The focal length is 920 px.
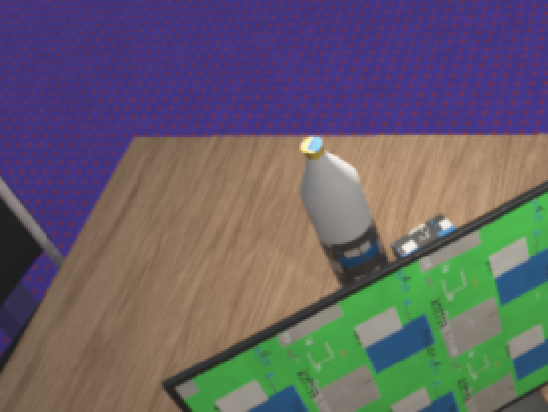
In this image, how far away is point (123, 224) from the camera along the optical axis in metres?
1.762

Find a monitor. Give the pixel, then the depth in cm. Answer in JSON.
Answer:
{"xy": [442, 355], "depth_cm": 102.3}

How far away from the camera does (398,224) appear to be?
5.050 ft

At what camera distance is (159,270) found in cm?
165.0

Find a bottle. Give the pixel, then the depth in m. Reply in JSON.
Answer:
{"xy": [339, 214], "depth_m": 1.297}

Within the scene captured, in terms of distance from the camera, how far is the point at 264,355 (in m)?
0.919

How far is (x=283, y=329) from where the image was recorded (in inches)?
35.70

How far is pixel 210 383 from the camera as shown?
91.6cm

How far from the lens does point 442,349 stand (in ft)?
3.333

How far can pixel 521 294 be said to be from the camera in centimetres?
100.5
